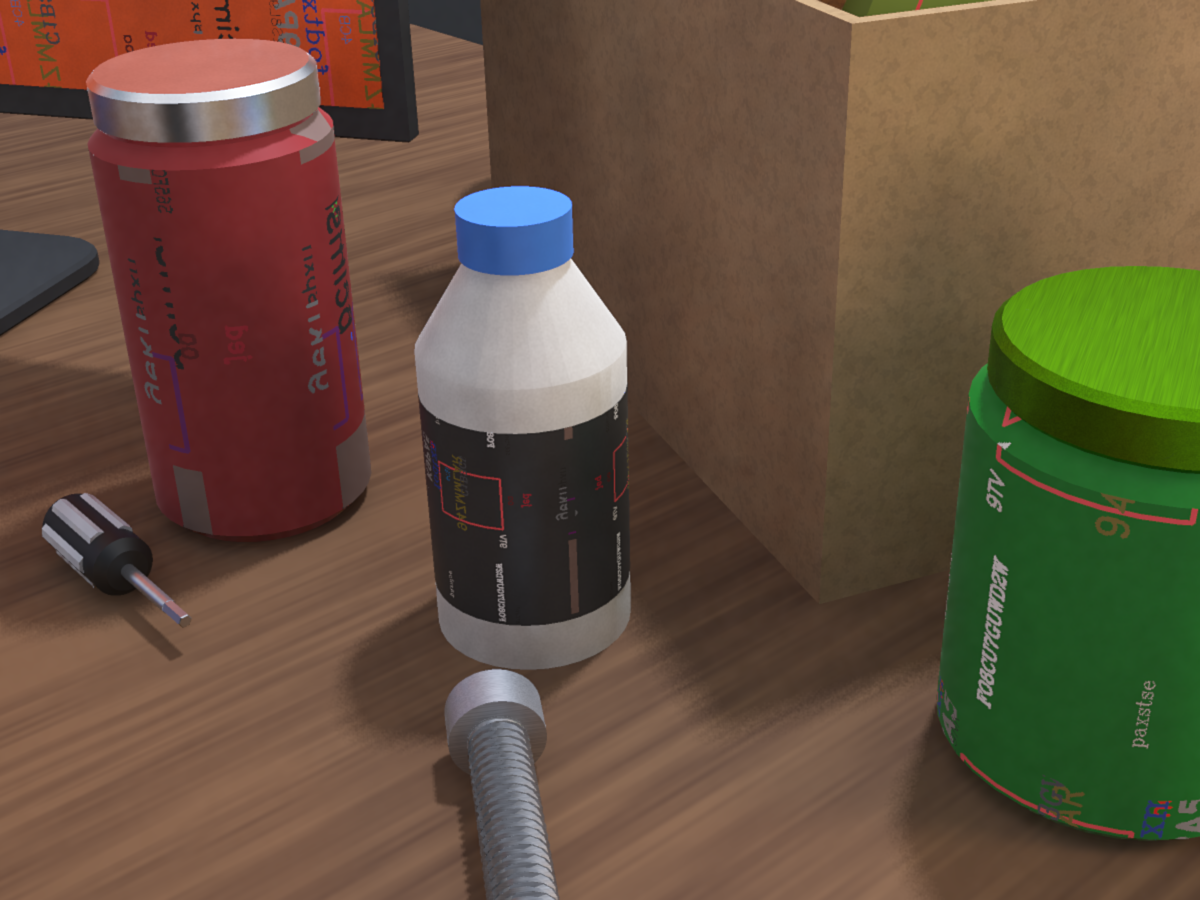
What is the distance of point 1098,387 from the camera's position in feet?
1.025

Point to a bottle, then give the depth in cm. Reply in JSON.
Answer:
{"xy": [525, 441], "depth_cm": 38.7}

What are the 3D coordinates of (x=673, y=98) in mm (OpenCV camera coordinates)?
(23, -110, 471)

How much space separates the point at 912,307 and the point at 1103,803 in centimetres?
13.9

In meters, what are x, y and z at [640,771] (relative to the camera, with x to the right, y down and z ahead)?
(0.010, 0.082, 0.384)

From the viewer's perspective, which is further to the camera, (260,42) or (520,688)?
(260,42)

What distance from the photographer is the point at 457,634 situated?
428 millimetres

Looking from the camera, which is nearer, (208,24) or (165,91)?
(165,91)

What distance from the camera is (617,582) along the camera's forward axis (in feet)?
1.395

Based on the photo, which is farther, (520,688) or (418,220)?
(418,220)

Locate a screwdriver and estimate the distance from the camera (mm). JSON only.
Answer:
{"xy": [105, 550], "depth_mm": 448}

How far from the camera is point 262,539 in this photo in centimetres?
48.3

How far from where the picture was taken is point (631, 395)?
0.560m

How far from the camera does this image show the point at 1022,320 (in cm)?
34.3

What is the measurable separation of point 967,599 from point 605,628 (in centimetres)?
11.0

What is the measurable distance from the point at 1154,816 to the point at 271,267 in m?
0.277

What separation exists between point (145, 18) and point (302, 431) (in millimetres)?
180

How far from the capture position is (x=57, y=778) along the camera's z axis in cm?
38.7

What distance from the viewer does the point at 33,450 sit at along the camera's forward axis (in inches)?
21.34
